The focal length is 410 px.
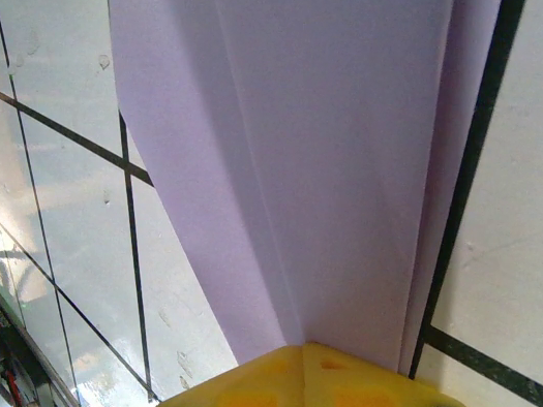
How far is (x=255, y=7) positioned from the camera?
0.244ft

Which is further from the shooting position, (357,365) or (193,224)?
(193,224)

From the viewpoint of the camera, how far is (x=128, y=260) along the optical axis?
0.495 ft

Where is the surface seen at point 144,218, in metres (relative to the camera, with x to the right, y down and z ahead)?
(-0.040, 0.005, 0.132)

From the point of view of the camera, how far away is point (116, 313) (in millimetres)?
176

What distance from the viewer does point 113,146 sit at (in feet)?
0.440

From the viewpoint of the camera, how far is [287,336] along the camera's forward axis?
9.4 centimetres

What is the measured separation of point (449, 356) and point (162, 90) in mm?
87

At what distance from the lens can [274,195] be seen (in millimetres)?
84

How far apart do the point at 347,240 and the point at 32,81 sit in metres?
0.156

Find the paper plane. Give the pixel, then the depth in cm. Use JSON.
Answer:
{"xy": [315, 150], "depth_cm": 7.3}

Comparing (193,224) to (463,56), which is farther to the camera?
(193,224)

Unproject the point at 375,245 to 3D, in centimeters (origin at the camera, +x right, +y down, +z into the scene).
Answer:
(1.8, 0.7, 7.0)

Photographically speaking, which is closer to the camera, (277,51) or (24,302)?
(277,51)

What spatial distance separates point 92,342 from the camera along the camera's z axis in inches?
8.42

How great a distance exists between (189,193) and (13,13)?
0.119 metres

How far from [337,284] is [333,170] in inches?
0.89

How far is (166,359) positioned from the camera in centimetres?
15.2
